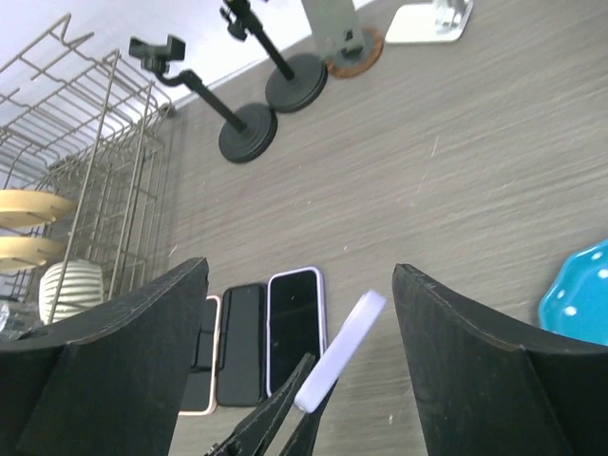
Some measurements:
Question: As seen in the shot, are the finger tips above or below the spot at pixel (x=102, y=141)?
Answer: below

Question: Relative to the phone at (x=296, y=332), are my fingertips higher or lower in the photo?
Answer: higher

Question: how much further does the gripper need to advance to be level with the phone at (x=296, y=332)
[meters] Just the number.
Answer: 0.104

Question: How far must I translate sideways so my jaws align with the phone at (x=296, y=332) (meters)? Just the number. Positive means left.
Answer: 0.008

